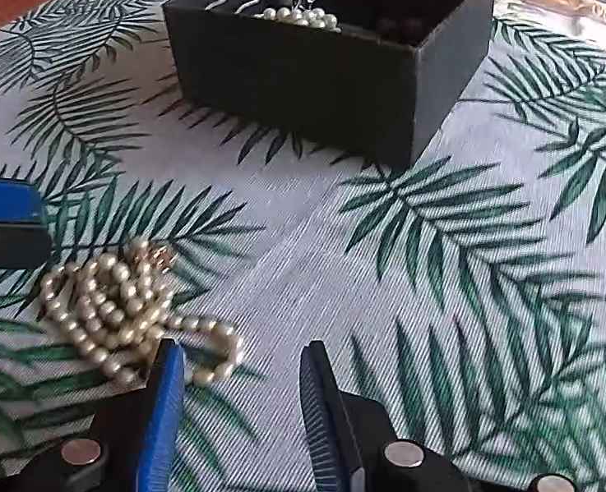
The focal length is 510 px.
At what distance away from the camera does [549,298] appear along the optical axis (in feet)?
0.53

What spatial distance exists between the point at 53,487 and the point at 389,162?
0.581 feet

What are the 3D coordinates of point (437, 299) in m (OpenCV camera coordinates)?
(0.046, 0.018, 0.166)

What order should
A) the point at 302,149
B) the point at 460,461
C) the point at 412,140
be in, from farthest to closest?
1. the point at 302,149
2. the point at 412,140
3. the point at 460,461

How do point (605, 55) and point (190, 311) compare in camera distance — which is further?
point (605, 55)

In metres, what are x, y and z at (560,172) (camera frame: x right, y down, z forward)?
(0.116, -0.032, 0.204)

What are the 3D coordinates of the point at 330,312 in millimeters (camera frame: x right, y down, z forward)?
(9, 22, 165)

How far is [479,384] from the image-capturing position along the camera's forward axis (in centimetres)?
14.4

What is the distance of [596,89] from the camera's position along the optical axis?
0.828ft

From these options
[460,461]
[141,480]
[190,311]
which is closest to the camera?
[141,480]

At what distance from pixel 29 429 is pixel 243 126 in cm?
16.5

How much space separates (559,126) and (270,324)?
17.6 centimetres

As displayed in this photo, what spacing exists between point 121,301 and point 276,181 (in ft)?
0.27

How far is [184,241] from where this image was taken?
190mm

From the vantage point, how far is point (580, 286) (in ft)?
0.54

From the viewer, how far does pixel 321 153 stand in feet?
0.72

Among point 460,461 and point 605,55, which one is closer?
point 460,461

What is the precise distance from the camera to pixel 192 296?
172 mm

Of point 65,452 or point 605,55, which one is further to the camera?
point 605,55

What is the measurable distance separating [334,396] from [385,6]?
0.809 ft

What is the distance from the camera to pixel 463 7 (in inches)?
7.59

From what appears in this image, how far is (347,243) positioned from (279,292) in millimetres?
32

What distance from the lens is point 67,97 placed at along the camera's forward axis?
0.903ft
